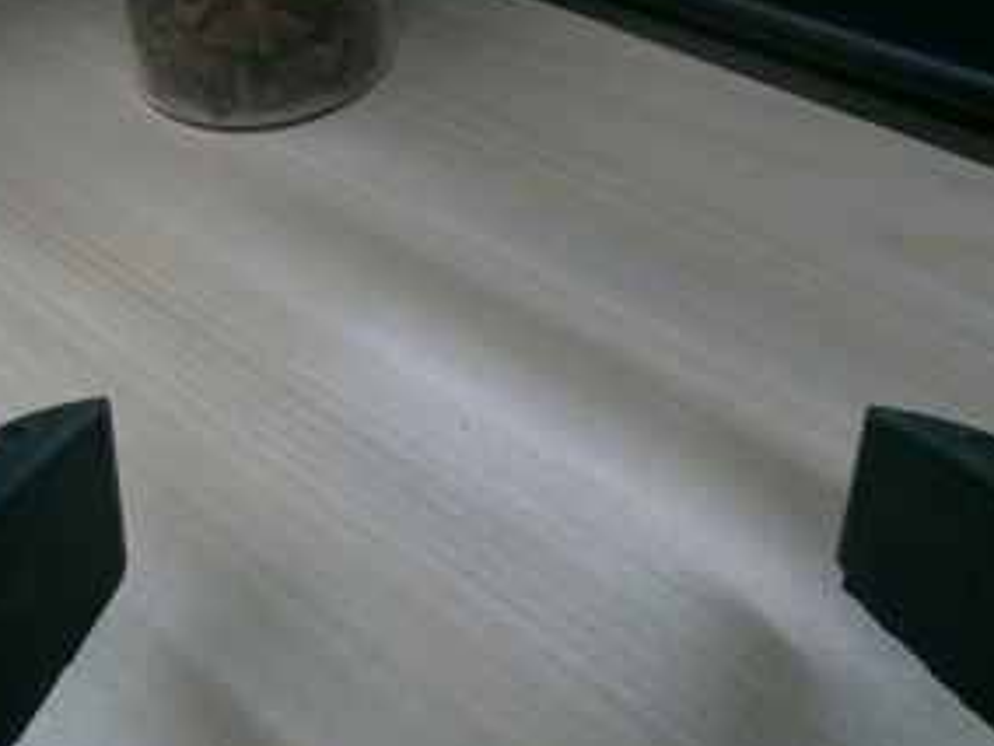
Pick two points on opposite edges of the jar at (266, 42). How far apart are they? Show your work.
Physical size: about 5.7 cm
Endpoints: (131, 42), (390, 42)
Size in the image = 390 - 131 = 259 px
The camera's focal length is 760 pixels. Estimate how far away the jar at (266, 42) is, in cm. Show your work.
Distance from the camera = focal length * physical size / size in the image = 760 * 5.7 / 259 = 16.7 cm
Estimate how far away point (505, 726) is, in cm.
9.8
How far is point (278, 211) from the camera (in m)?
0.154
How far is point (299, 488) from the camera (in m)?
0.119
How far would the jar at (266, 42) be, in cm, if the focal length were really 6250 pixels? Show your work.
Distance from the camera = focal length * physical size / size in the image = 6250 * 5.7 / 259 = 137.5 cm
